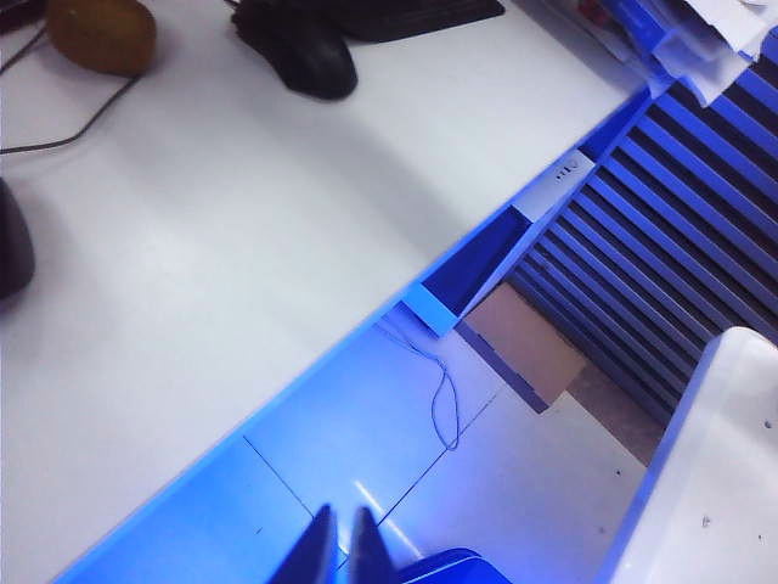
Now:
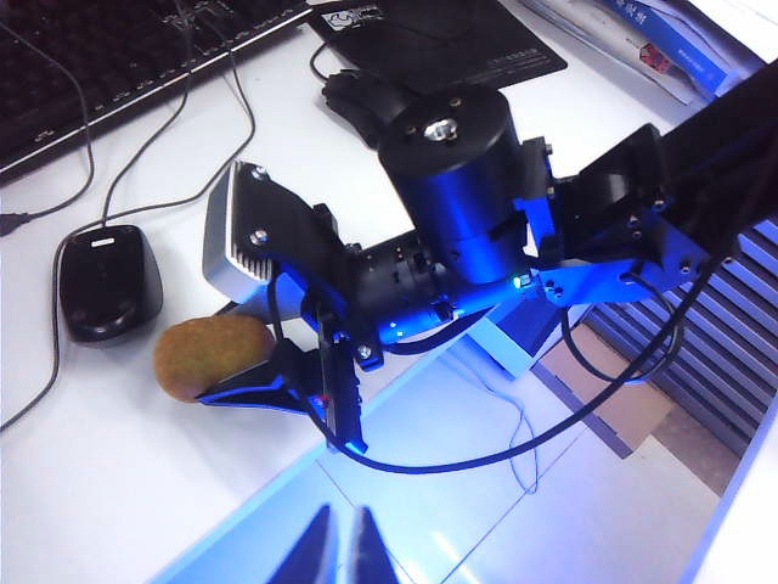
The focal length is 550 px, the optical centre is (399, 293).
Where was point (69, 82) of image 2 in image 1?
out of view
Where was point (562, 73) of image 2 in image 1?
[499, 19]
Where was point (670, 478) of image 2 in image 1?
[581, 431]
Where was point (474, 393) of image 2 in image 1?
[398, 353]
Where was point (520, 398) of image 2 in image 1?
[444, 357]
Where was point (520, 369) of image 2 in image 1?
[445, 328]
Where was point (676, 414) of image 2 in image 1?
[589, 370]
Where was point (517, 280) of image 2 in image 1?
moved
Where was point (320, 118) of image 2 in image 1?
[230, 51]
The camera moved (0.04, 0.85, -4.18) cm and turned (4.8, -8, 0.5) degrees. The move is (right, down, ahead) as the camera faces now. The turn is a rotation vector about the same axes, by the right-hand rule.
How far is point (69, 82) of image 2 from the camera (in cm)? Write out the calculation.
In image 1: out of view, so can't triangulate
Depth by eye ≈ 45.3 cm
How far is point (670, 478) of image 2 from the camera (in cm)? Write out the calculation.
In image 1: (581, 431)
Lens distortion: small
Corrected for the turn = (581, 431) rotated by (-4.8, 8, -0.5) degrees = (679, 489)
Parallax in y = 489 − 478 = 11 px
Pixels from centre = 489 − 293 = 196 px
Depth = (focal length × move down − pixels from centre × move ahead) / parallax = (550 × 0.85 − 196 × (-4.18)) / 11 = (467.5 − (-819.28)) / 11 = 1286.78 / 11 = 117.0 cm
